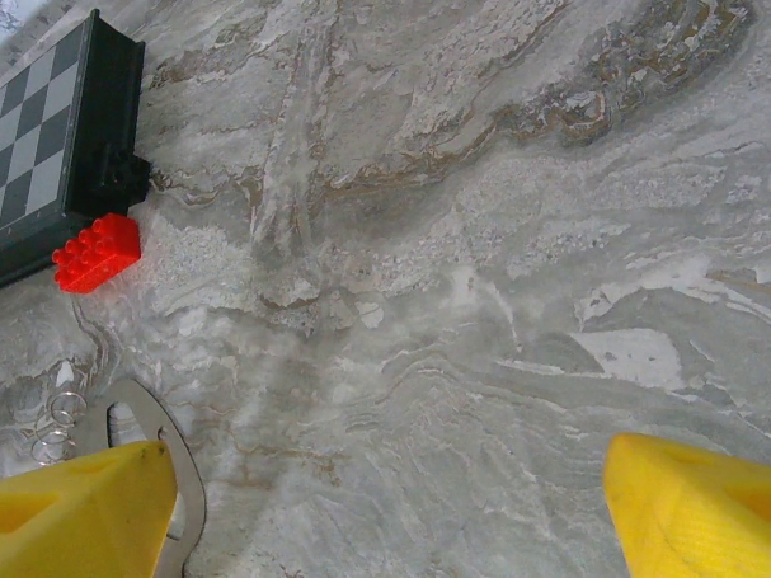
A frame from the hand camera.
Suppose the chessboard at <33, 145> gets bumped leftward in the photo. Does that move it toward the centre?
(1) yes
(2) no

(2)

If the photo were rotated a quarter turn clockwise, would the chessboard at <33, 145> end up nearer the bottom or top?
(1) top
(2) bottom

(1)

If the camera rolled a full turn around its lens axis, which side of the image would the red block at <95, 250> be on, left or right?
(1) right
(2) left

(2)

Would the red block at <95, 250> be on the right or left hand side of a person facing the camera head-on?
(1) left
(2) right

(2)

